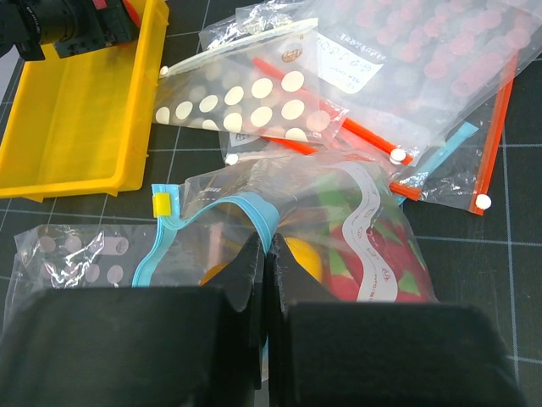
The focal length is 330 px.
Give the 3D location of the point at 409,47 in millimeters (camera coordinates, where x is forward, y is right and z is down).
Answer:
(412, 172, -195)

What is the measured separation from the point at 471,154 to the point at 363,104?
0.135 m

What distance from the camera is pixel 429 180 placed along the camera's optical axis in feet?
1.202

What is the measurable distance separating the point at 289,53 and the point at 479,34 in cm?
22.7

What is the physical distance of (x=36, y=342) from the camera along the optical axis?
31mm

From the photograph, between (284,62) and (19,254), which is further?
(19,254)

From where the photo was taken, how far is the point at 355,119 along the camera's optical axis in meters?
0.402

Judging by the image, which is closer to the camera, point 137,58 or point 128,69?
point 137,58

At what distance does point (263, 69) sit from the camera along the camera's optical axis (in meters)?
0.449

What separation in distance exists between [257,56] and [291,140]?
0.148 meters

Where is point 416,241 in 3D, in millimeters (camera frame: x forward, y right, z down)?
(354, 154, 41)

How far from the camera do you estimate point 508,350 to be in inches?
12.07

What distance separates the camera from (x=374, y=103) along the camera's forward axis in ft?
1.333

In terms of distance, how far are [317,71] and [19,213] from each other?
0.527 meters

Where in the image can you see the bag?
(364, 220)

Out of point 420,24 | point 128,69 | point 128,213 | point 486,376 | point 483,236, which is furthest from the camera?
point 128,69

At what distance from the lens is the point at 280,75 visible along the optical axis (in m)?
0.426

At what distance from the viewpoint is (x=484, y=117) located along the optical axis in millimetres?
367
